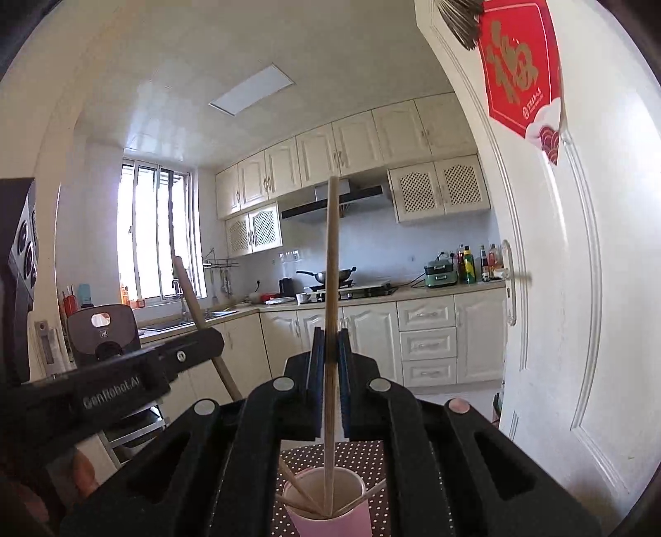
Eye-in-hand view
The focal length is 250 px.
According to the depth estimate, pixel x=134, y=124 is 1.3 meters from the camera.
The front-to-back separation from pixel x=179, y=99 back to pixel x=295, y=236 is 1.3 meters.
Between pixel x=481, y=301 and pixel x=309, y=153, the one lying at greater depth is pixel x=309, y=153.
